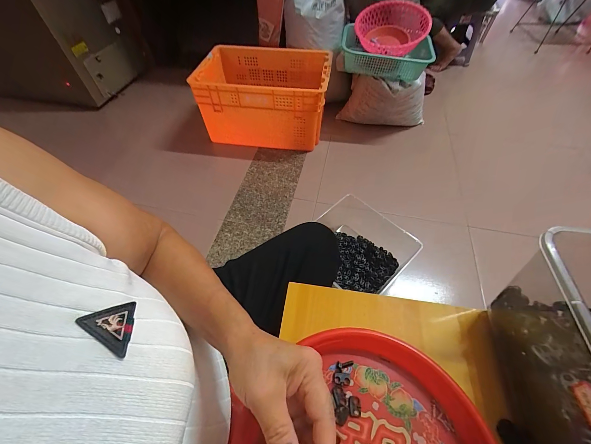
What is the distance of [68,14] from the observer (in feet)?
4.124

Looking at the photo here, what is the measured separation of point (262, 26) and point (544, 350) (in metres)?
1.592

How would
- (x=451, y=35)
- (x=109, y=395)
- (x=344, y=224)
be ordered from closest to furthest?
(x=109, y=395) < (x=344, y=224) < (x=451, y=35)

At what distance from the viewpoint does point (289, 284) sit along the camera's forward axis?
1.175 ft

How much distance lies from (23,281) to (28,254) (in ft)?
0.054

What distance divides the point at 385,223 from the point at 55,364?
89.4 cm

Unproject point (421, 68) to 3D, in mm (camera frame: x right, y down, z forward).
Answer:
(603, -737, 1244)

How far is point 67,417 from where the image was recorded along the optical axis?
14.0 centimetres

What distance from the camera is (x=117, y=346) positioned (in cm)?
16.9

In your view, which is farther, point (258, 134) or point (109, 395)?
point (258, 134)

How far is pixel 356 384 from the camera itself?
28.3 cm

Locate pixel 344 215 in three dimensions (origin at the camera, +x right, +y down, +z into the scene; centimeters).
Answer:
(19.4, -2.7, 102.8)

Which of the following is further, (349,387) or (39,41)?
(39,41)

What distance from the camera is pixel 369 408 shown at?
0.887 ft

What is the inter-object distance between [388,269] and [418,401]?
0.665 metres

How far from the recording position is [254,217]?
1.080m

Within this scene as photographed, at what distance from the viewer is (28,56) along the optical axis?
1.342 meters

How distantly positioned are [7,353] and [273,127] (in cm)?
122.7

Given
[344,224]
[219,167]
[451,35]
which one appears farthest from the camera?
[451,35]

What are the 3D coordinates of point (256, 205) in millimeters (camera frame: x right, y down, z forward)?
(-167, -75, 1118)

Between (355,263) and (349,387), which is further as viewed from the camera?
(355,263)

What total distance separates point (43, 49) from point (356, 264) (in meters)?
1.834

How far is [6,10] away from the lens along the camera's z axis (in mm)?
1194
